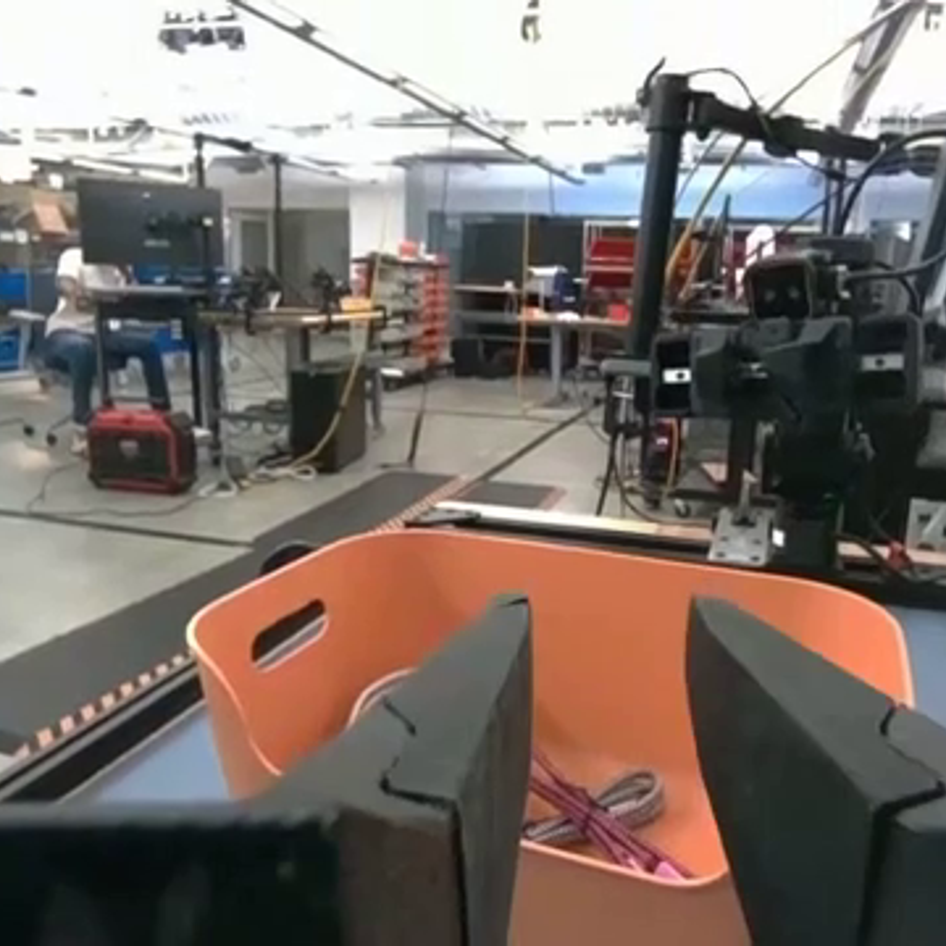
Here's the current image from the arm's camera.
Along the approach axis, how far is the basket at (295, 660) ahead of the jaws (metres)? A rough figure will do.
0.26 metres.
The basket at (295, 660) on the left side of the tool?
Yes.
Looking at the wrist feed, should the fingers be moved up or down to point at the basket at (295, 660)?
Down.
